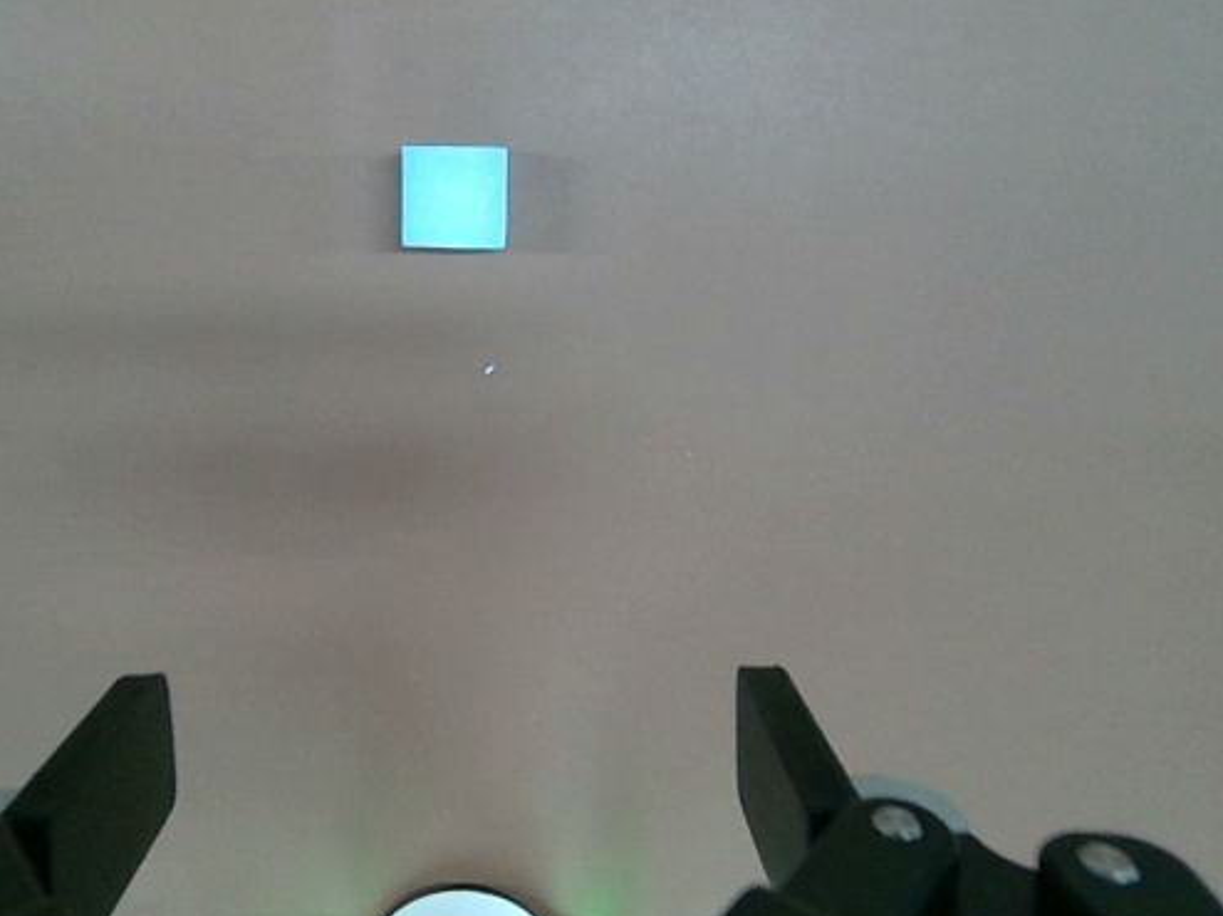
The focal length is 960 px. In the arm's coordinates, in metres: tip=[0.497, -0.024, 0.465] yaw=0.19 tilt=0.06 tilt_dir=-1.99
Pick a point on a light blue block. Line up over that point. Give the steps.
Light blue block: pixel (454, 184)
Going straight down, the gripper lands at: (518, 312)
Offset right in the image ≈ -0.035 m
Offset up in the image ≈ 0.083 m
Image right, in the arm's axes = (cos(yaw), sin(yaw)) = (cos(0.19), sin(0.19)) = (0.982, 0.189)
Image up, in the arm's axes = (-sin(yaw), cos(yaw)) = (-0.189, 0.982)
Move = offset right × image right + offset up × image up = -0.035 × (0.982, 0.189) + 0.083 × (-0.189, 0.982) = (-0.050, 0.075) m
Target = tip + move = (0.497, -0.024) + (-0.050, 0.075) = (0.447, 0.051) m
Distance to move = √((-0.050)² + 0.075²) = 0.090 m
Already lined up (within 0.02 m)? 0.090 ≥ 0.02, so no
